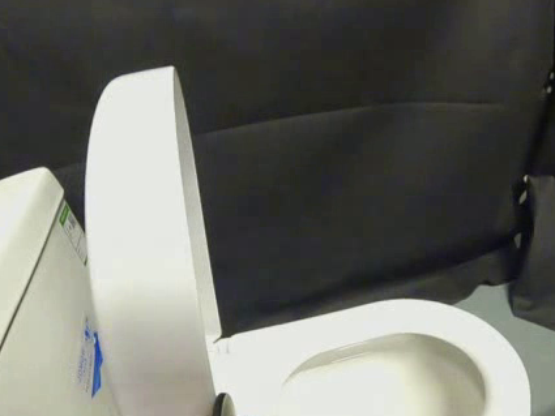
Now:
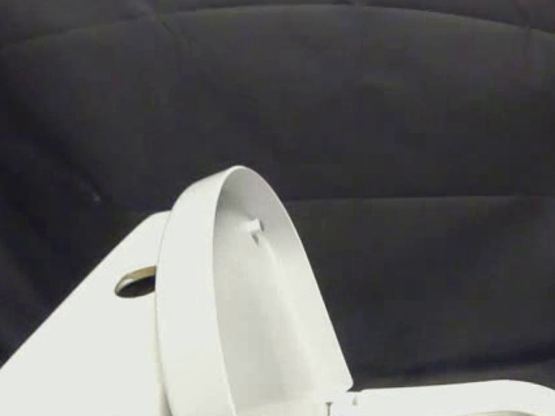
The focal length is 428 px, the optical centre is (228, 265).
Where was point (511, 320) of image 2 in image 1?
[392, 236]
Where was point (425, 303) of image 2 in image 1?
[292, 233]
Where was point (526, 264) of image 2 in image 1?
[395, 177]
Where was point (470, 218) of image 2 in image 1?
[320, 139]
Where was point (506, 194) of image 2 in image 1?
[355, 109]
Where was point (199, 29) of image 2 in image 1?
out of view
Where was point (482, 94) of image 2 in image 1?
[309, 10]
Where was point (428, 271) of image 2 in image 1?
[287, 200]
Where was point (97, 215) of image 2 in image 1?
out of view
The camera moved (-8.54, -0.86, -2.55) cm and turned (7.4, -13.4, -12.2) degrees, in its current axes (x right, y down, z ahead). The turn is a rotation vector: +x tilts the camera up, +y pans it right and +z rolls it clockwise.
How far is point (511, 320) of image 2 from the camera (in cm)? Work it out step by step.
Same point in image 1: (392, 236)
Lens distortion: too large to triangulate
Depth ≈ 82.7 cm
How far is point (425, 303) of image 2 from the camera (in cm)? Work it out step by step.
Same point in image 1: (292, 233)
Lens distortion: too large to triangulate
Depth ≈ 82.0 cm
